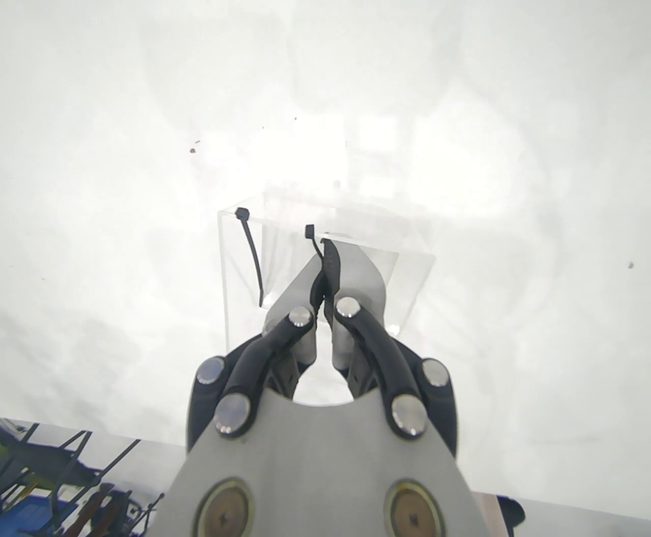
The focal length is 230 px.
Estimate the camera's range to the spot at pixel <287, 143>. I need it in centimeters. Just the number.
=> 11.3
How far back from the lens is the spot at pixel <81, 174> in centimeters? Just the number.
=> 13.6
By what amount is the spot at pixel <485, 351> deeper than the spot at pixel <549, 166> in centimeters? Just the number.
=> 5.0
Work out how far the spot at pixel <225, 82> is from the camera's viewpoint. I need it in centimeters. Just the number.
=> 10.3
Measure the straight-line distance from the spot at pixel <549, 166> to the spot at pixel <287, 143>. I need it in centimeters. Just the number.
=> 12.5
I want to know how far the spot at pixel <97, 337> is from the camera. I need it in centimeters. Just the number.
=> 21.6
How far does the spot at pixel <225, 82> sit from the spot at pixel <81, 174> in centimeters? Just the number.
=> 11.3
